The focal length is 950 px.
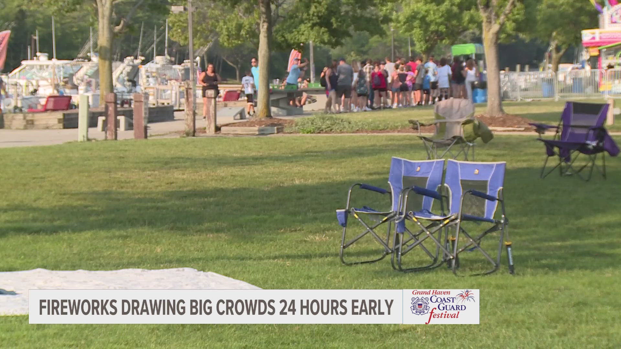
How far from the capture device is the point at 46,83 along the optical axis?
2087 inches

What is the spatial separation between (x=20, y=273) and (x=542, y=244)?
4598mm

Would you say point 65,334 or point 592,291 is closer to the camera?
point 65,334

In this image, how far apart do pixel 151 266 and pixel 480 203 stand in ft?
8.94

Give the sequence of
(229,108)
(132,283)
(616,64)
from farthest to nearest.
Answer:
(616,64), (229,108), (132,283)

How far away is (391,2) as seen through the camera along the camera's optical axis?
1123 inches

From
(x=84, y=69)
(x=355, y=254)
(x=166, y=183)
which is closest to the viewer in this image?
(x=355, y=254)

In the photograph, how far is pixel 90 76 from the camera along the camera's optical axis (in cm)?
5900

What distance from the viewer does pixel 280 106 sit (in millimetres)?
32281

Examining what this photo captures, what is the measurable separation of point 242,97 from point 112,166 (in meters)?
26.4

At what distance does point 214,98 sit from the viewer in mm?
22109

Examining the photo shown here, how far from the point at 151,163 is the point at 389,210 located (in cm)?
708

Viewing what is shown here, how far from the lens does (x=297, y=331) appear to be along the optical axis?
5.60 meters

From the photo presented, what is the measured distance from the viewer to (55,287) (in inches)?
255

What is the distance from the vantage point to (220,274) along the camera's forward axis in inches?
284

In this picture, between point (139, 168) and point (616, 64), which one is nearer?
point (139, 168)

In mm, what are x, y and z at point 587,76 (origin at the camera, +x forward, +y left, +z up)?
(38125, -11154, 3948)

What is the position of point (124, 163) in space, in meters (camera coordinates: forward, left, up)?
(15.54, 3.05, 0.18)

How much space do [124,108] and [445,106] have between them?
16149 mm

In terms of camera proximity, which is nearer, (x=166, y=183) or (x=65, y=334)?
(x=65, y=334)

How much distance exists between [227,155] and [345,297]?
1145cm

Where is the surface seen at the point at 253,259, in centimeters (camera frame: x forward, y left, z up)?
(802, 48, -72)

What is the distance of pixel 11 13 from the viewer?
77.0 m
